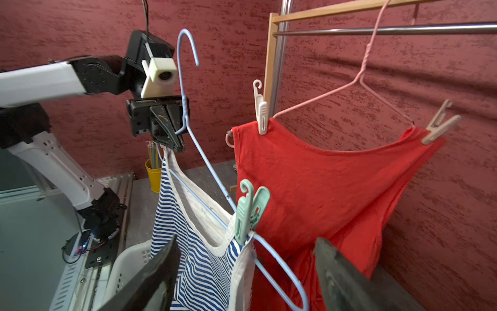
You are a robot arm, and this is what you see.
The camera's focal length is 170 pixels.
[request] Taking x as the pixel column, increasing rightward, which object would argmin over x return: the white clothespin at pixel x=437, y=130 or the pale green clothespin at pixel x=246, y=211? Return JSON.
[reply] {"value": "the pale green clothespin"}
[request] If you crop this photo a little at a time from the top edge, which of the white clothespin at pixel x=437, y=130 or the pale green clothespin at pixel x=246, y=211 gets cut off first? Return JSON.
[reply] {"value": "the white clothespin"}
[request] Would the white clothespin at pixel x=437, y=130 need a longer hook than the pale green clothespin at pixel x=246, y=211 to pull it in to the camera? Return JSON.
[reply] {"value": "yes"}
[request] If the white clothespin at pixel x=437, y=130 were pushed directly toward the centre of the photo, which way would it move in the image, right or left? Return JSON.
[reply] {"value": "left"}
